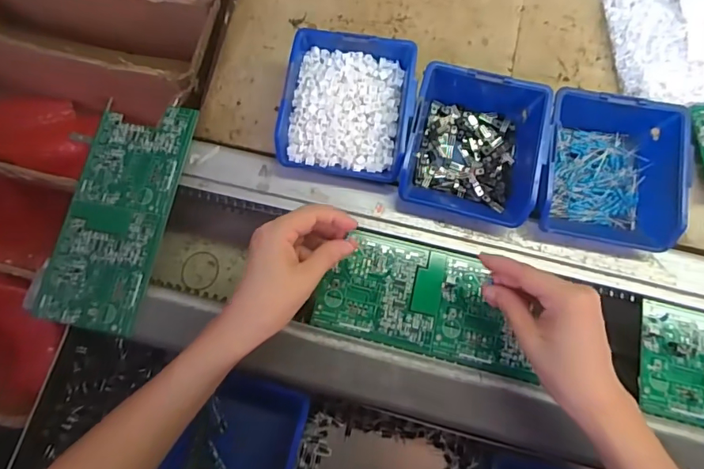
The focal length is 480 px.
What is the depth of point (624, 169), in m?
0.414
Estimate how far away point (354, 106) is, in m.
0.438
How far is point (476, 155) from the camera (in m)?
0.422
